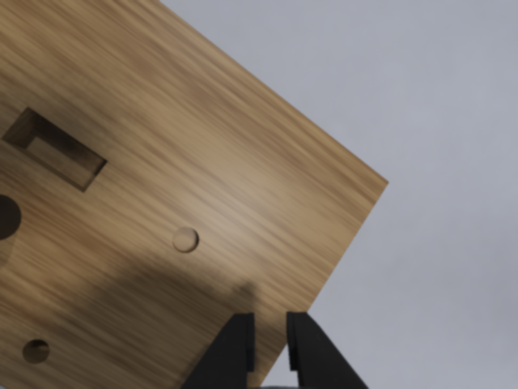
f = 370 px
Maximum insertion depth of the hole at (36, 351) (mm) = 16mm
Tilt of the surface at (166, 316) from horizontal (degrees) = 0°
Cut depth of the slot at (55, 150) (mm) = 20mm
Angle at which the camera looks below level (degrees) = 78°
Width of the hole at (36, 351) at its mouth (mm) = 11mm
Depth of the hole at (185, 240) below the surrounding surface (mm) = 9mm
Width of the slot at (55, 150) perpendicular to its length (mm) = 19mm
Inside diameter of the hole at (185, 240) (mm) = 13mm
